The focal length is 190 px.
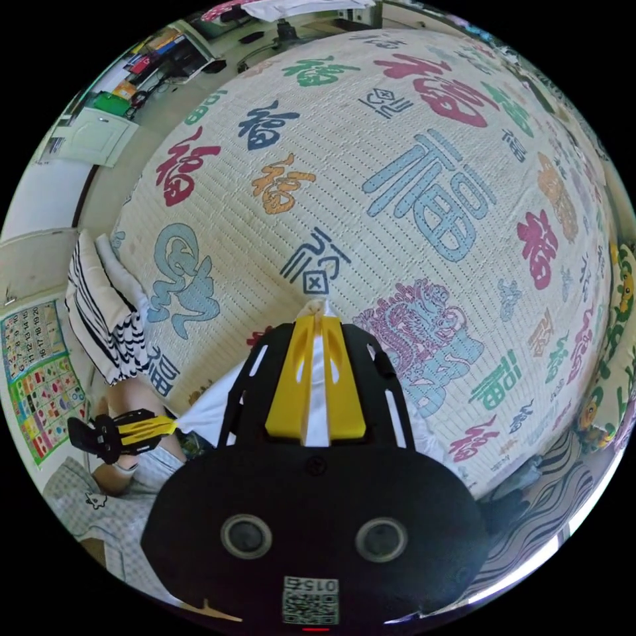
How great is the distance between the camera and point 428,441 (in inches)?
7.68
